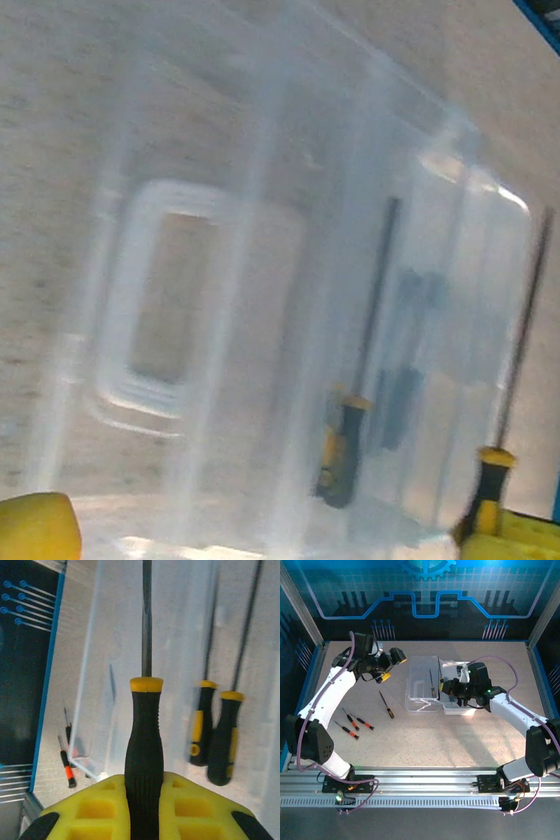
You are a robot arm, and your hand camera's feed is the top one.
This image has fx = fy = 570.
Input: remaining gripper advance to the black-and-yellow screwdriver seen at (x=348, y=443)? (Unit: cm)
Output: Around 17.6 cm.
